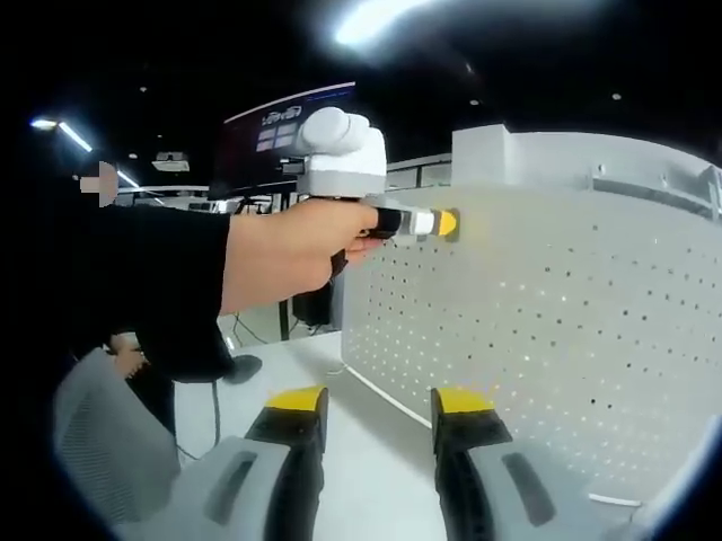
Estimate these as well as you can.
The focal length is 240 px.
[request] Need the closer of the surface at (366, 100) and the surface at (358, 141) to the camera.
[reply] Should be the surface at (358, 141).
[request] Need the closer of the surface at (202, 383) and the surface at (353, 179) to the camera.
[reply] Should be the surface at (353, 179).
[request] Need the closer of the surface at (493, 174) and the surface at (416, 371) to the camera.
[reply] Should be the surface at (416, 371).
